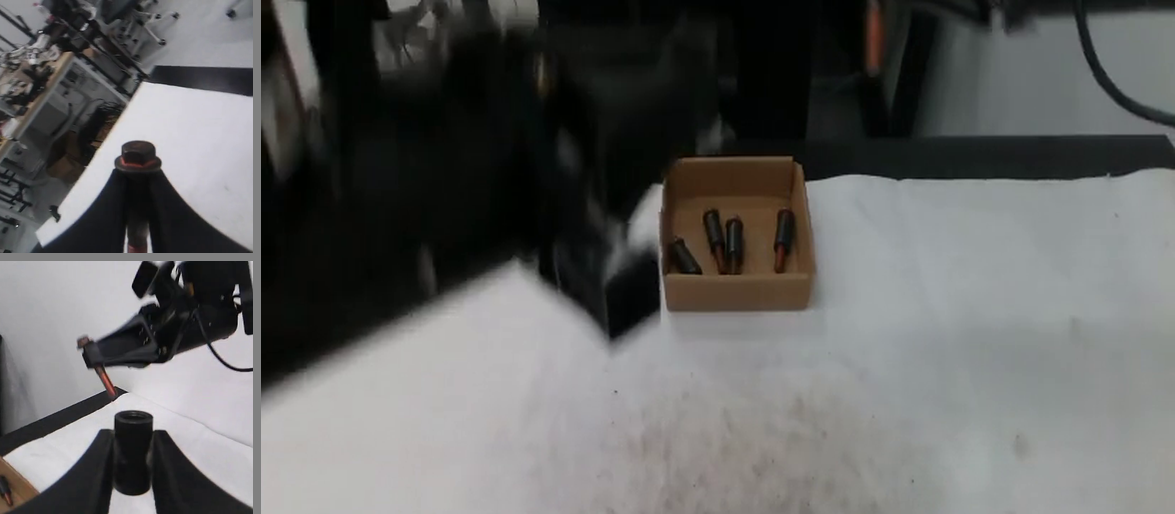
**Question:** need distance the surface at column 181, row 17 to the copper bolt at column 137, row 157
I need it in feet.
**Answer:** 8.7 ft

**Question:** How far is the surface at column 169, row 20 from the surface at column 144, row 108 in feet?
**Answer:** 7.0 ft

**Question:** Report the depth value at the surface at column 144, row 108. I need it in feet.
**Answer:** 2.6 ft

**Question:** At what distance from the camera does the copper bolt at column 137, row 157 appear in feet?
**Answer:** 0.3 ft

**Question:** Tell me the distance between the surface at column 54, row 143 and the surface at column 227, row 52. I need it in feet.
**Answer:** 5.6 ft

